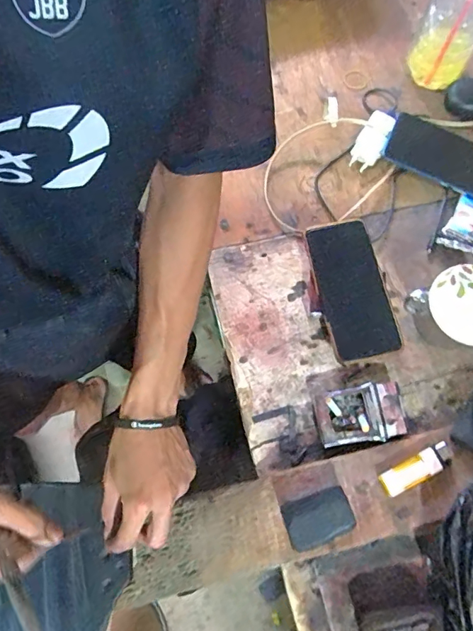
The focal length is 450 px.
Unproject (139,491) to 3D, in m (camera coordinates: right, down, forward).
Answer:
(-0.089, 0.161, 0.421)

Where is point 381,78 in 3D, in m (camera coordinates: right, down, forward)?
(0.217, -0.354, 0.662)

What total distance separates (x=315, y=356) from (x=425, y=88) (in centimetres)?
43.3

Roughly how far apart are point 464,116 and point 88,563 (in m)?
0.720

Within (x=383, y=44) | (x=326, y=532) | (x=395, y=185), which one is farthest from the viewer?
(x=383, y=44)

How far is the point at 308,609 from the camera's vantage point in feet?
1.553

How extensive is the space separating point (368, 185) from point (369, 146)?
0.057 m

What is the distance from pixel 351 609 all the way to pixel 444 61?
2.272 feet

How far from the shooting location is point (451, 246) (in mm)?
553

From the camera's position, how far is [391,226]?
1.928 feet

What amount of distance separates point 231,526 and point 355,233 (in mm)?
354

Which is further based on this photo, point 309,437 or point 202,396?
point 202,396

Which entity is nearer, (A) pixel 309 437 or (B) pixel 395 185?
(A) pixel 309 437

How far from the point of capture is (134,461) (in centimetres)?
43.2

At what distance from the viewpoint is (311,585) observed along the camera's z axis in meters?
0.477

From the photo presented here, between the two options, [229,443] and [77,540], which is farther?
[229,443]

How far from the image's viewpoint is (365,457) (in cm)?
49.5

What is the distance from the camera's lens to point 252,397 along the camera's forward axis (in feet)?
1.759

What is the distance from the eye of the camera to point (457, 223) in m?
0.568

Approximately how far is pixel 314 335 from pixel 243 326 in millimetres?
88

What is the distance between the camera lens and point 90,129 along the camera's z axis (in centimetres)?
26.4

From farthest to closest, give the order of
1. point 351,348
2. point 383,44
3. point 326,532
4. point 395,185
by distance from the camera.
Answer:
point 383,44 → point 395,185 → point 351,348 → point 326,532

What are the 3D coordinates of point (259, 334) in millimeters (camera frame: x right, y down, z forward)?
(28, 23, 554)
